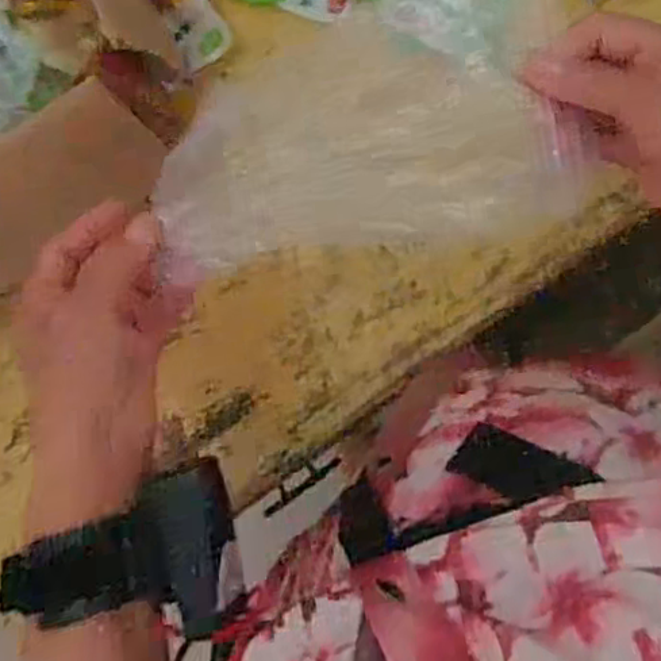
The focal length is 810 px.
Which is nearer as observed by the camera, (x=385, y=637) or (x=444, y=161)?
(x=385, y=637)

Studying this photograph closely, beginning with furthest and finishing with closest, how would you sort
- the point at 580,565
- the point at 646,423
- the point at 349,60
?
the point at 349,60 > the point at 646,423 > the point at 580,565

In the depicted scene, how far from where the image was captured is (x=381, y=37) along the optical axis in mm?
571

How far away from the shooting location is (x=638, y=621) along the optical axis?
272 millimetres

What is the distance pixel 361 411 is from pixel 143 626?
23.3 cm

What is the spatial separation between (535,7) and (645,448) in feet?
1.075

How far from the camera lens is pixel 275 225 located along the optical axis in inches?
23.34

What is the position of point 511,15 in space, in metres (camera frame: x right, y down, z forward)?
(0.134, -0.232, 0.562)

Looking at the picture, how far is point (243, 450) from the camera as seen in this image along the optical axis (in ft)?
1.971

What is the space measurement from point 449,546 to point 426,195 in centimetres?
29.3

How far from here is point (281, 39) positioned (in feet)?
1.896

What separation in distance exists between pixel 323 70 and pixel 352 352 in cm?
20.7

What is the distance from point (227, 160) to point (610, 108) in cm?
29.9

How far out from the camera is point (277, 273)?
1.949ft

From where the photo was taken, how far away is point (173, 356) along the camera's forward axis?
0.598m

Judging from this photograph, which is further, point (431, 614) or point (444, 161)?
point (444, 161)

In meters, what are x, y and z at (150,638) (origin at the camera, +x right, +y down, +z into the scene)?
(-0.081, 0.132, 0.403)

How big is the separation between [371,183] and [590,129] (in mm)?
223

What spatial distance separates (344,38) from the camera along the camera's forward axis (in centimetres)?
57.4

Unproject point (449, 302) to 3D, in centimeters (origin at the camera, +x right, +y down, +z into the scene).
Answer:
(8.5, -2.5, 58.8)

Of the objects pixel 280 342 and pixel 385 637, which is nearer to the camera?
pixel 385 637

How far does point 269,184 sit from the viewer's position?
0.593 meters

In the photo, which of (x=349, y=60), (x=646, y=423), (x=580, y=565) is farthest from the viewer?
(x=349, y=60)
